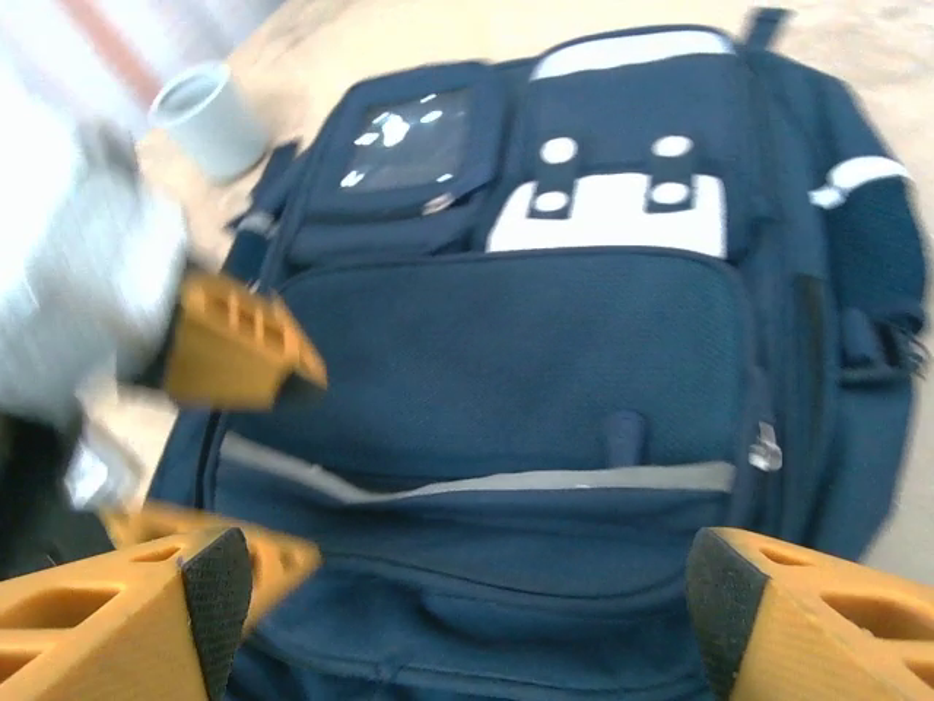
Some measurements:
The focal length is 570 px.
Query: To spot the thin grey strip near <698, 475> near the beginning of an edge-to-edge sweep of the photo, should the sweep begin at the left or right edge?
Result: Right
Query: Suppose the planner flips the frame vertically. Which side, left or right, holds the thin grey strip near <698, 475>?
Result: Right
